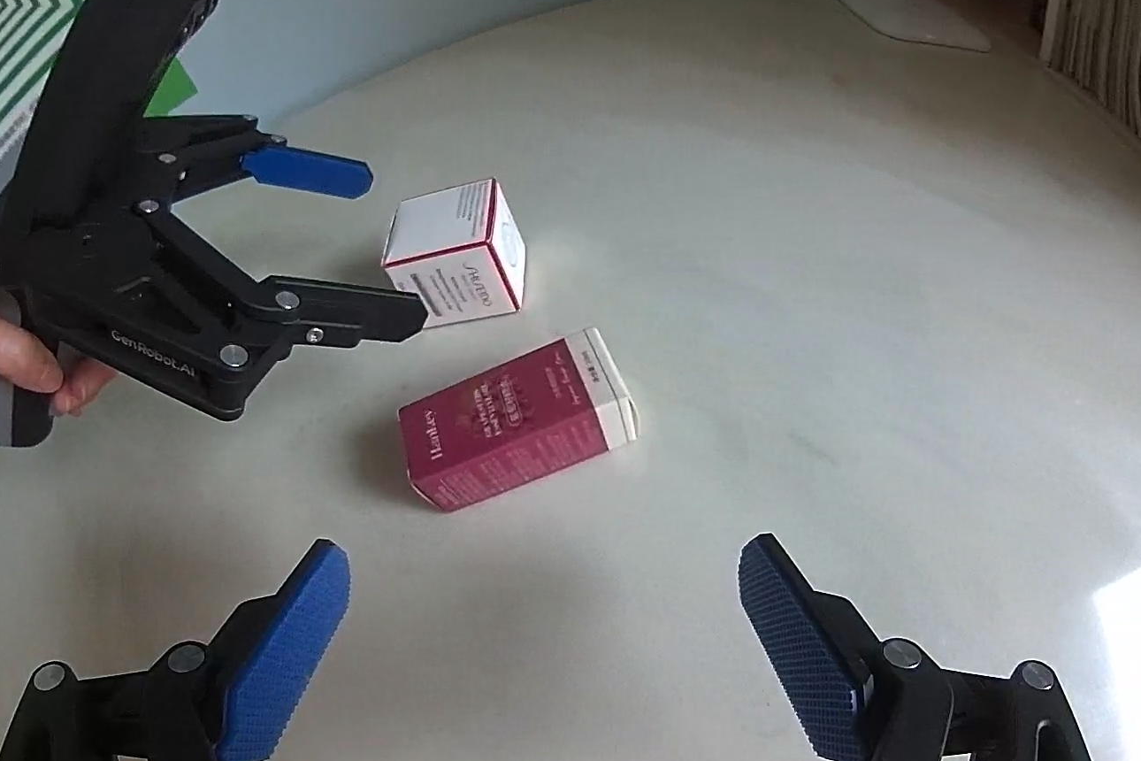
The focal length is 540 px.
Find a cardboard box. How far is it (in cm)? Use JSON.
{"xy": [455, 249], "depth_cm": 18.8}
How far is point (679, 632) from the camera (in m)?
0.140
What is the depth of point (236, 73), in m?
0.382
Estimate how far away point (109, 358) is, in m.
0.110
